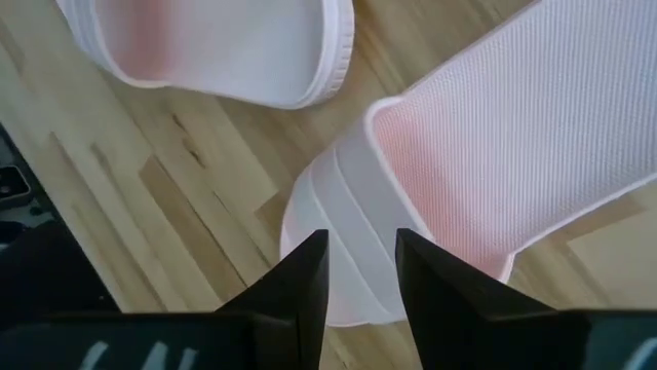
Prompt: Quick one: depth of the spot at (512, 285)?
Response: About 18.7 centimeters.

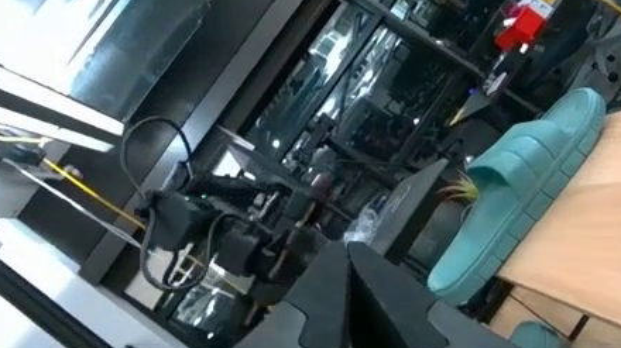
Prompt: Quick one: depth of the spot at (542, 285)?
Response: About 36.9 centimeters.

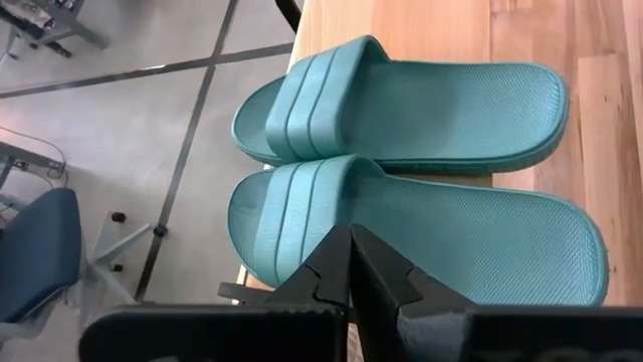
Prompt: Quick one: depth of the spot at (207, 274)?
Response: About 155.0 centimeters.

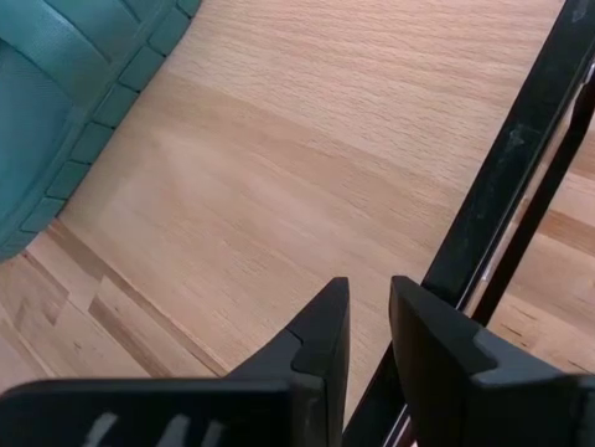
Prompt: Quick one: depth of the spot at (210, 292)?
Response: About 18.8 centimeters.

